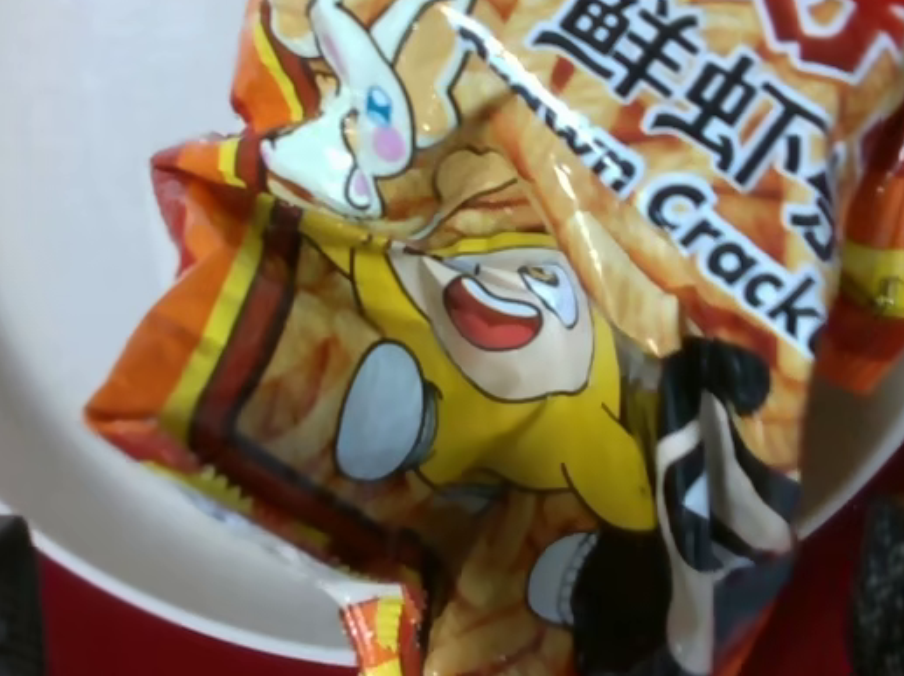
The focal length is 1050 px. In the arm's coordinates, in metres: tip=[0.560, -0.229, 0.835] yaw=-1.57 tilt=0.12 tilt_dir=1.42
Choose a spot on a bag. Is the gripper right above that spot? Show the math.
Bag: pixel (546, 329)
Going straight down, the gripper lands at: (471, 376)
Error right in the picture ≈ 0.013 m
Error up in the picture ≈ 0.004 m
Picture right, in the arm's axes = (cos(yaw), sin(yaw)) = (cos(-1.57), sin(-1.57)) = (0.001, -1.000)
Picture up, in the arm's axes = (-sin(yaw), cos(yaw)) = (1.000, 0.001)
Move = error right × picture right + error up × picture up = 0.013 × (0.001, -1.000) + 0.004 × (1.000, 0.001) = (0.004, -0.013) m
New position = tip + move = (0.560, -0.229) + (0.004, -0.013) = (0.564, -0.242) m
Length of the move = √(0.004² + (-0.013)²) = 0.014 m
Lined up (within 0.02 m)? 0.014 < 0.02, so yes
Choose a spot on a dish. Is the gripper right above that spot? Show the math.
Dish: pixel (58, 152)
Going straight down, the gripper lands at: (471, 376)
Error right in the picture ≈ -0.085 m
Error up in the picture ≈ 0.026 m
Picture right, in the arm's axes = (cos(yaw), sin(yaw)) = (cos(-1.57), sin(-1.57)) = (0.001, -1.000)
Picture up, in the arm's axes = (-sin(yaw), cos(yaw)) = (1.000, 0.001)
Move = error right × picture right + error up × picture up = -0.085 × (0.001, -1.000) + 0.026 × (1.000, 0.001) = (0.026, 0.085) m
New position = tip + move = (0.560, -0.229) + (0.026, 0.085) = (0.586, -0.144) m
Length of the move = √(0.026² + 0.085²) = 0.089 m
Lined up (within 0.02 m)? 0.089 ≥ 0.02, so no
